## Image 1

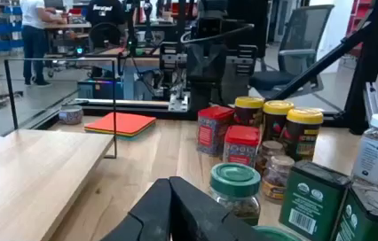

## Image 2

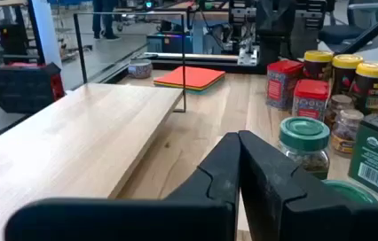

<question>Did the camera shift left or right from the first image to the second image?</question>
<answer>left</answer>
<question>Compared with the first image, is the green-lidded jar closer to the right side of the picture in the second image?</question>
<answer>yes</answer>
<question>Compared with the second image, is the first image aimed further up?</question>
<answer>yes</answer>
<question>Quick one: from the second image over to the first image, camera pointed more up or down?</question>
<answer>up</answer>
